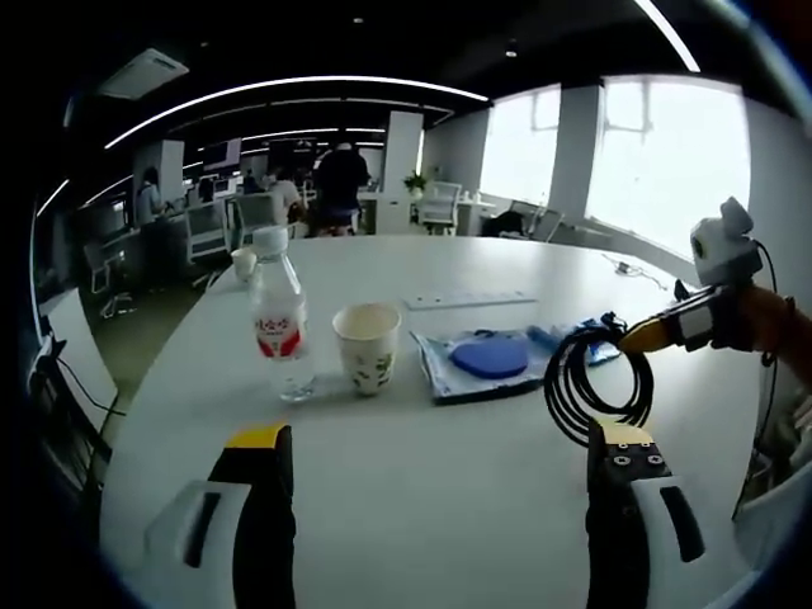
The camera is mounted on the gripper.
1. Suppose this picture is shown in an ordinary, unmirrored preview. Does the paper cup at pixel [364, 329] appear on the left or right side of the blue disc?
Left
2. Which way, left or right, should the view swing so the shot moves off the paper cup and onto the blue disc?
Right
